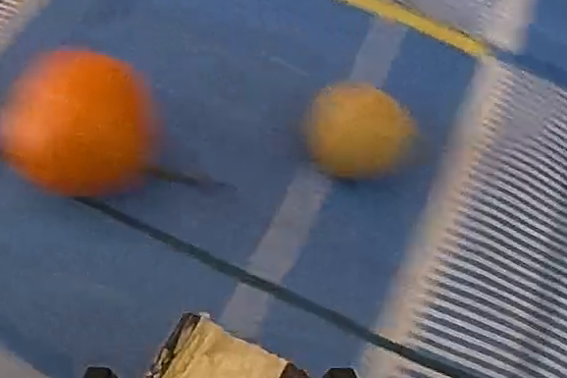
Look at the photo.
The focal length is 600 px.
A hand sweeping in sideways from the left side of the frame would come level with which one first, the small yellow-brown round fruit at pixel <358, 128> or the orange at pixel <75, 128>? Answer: the orange
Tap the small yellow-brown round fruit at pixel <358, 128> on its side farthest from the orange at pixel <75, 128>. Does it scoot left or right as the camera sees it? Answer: left
